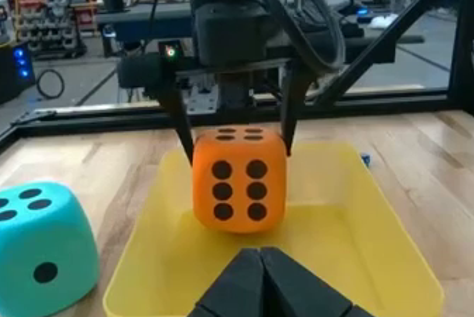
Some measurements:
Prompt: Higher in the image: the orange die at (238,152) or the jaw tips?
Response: The orange die at (238,152).

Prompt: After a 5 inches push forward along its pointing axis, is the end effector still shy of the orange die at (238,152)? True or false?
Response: True.

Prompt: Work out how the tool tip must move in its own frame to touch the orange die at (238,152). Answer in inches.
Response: Right 0.2 inches, then down 2.0 inches, then forward 10.7 inches.

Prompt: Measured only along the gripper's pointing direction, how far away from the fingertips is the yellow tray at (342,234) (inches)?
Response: About 11.1 inches.

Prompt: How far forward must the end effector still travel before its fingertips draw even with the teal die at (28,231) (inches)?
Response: About 7.6 inches.

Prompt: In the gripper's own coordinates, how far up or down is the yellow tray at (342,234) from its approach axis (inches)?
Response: Down 5.1 inches.

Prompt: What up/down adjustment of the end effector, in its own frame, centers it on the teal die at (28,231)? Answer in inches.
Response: Down 3.3 inches.

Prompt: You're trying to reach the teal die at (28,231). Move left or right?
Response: Left.

